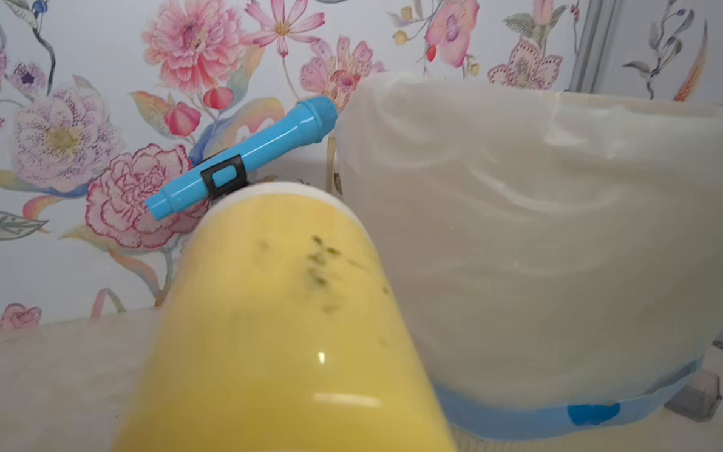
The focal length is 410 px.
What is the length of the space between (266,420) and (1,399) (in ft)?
1.601

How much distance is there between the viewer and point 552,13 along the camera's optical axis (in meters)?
0.756

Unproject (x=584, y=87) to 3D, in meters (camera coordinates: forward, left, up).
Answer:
(0.826, -0.392, 0.238)

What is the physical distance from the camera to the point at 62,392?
0.378 metres

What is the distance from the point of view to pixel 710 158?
0.238 meters

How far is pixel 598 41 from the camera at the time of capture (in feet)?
2.627

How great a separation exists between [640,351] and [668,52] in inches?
25.29

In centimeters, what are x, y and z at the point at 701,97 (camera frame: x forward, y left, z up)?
(71.9, -49.5, 18.4)

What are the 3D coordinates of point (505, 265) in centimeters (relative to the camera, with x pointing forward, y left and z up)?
(25.6, -7.9, -2.0)

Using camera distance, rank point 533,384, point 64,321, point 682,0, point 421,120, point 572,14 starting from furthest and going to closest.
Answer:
point 572,14 > point 682,0 > point 64,321 > point 533,384 > point 421,120

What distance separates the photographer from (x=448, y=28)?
25.45 inches

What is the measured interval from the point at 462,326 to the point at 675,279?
4.48 inches

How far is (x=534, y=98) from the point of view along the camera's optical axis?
222mm

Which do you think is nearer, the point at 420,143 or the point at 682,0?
the point at 420,143

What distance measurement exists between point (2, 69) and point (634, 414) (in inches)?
24.04

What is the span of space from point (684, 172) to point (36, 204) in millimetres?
562

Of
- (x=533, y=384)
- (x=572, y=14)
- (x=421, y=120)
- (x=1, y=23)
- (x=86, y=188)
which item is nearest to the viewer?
(x=421, y=120)

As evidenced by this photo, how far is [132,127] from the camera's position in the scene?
444mm

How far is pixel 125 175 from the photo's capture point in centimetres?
45.7

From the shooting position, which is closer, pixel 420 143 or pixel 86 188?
pixel 420 143

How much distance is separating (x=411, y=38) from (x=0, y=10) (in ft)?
1.694

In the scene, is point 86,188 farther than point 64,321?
No

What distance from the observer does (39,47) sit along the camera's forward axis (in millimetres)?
369
